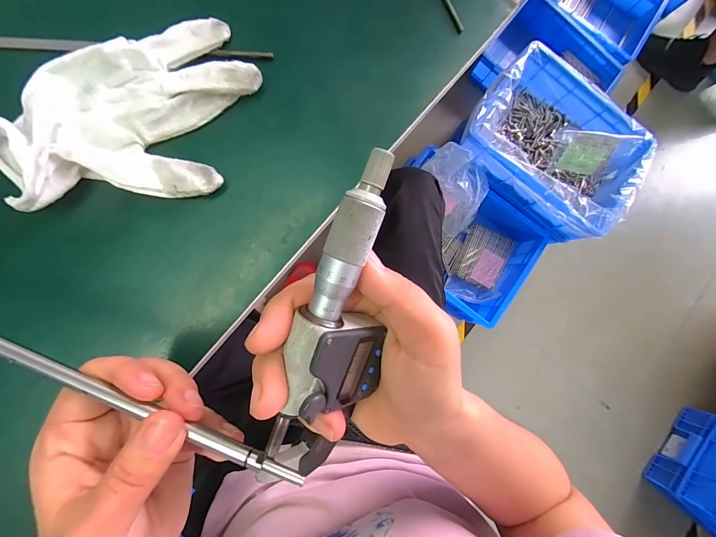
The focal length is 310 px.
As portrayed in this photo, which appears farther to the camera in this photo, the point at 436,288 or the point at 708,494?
the point at 708,494

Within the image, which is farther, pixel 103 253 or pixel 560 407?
pixel 560 407

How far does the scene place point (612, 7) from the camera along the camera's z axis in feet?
3.181

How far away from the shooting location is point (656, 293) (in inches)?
41.29

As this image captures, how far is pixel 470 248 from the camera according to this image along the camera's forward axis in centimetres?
86.1

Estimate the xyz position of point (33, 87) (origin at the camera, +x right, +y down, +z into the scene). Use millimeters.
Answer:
(-199, -111, 193)

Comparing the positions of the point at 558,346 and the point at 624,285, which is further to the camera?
the point at 558,346

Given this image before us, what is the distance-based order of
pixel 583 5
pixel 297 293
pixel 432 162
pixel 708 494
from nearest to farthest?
pixel 297 293, pixel 432 162, pixel 708 494, pixel 583 5

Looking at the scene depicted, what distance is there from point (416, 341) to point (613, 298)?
1.412 metres

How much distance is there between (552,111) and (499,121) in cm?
15.9

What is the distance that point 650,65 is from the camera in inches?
39.91

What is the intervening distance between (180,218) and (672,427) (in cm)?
147.9

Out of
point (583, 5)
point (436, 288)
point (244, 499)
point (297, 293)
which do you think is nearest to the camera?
point (297, 293)

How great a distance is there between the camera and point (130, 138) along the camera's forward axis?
0.210 meters

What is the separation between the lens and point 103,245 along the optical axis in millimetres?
219

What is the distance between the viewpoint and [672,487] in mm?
899

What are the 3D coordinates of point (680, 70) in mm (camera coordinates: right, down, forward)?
(984, -603, 954)

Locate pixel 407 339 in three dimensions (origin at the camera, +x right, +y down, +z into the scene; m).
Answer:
(0.022, 0.032, 0.140)

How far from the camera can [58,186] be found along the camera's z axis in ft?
0.655

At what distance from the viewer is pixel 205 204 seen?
222 mm

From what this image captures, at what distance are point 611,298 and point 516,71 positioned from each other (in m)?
0.961

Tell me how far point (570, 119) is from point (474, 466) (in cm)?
89.9

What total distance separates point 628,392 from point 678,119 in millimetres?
937
